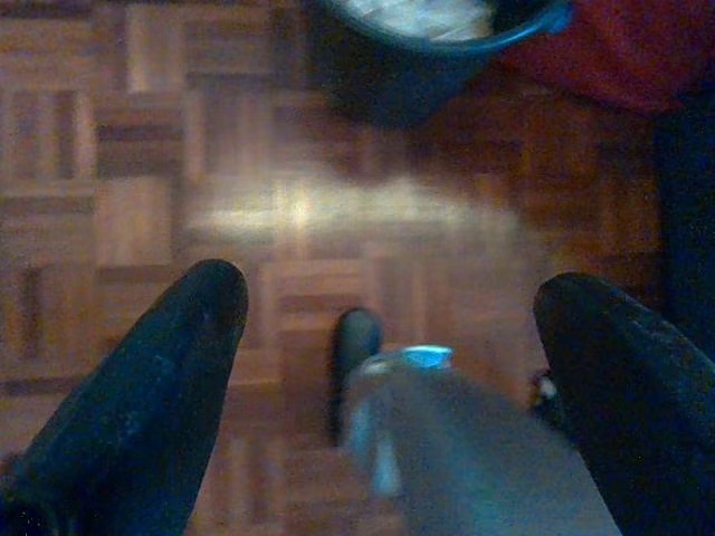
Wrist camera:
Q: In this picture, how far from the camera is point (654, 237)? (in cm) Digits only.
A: 68.1
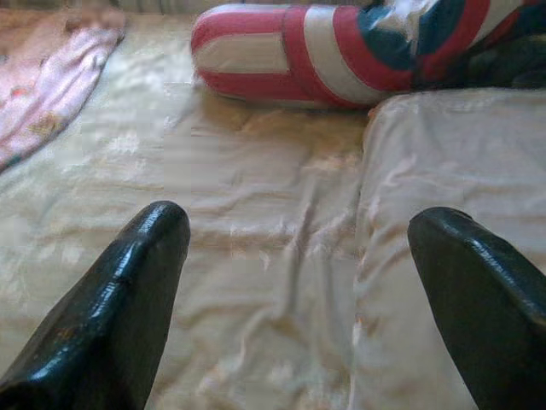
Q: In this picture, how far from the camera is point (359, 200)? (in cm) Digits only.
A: 52.7
